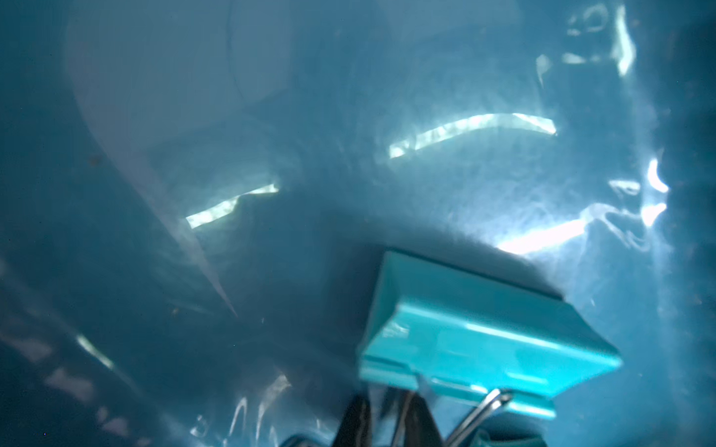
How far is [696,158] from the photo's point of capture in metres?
0.057

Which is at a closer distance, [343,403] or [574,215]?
[574,215]

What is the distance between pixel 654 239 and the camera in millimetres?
70

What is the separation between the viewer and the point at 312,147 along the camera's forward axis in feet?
0.205

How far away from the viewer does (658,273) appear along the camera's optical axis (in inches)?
2.86

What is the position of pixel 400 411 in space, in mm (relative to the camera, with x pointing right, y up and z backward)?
(12, -47, -87)

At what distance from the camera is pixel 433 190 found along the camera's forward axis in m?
0.066

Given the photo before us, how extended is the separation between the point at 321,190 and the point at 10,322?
71 mm

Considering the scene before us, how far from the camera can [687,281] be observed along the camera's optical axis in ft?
0.228

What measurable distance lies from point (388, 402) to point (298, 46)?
0.266 ft

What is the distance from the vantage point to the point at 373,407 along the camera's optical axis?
0.090 m

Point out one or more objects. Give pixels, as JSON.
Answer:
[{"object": "teal binder clip", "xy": [479, 336]}]

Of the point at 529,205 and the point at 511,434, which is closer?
the point at 529,205

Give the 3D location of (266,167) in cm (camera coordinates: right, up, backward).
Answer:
(-1.7, 1.0, -6.4)

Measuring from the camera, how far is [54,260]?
0.233 ft

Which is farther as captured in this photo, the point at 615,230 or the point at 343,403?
the point at 343,403

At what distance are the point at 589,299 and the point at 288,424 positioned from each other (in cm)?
8.4

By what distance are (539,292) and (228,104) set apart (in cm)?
7.6
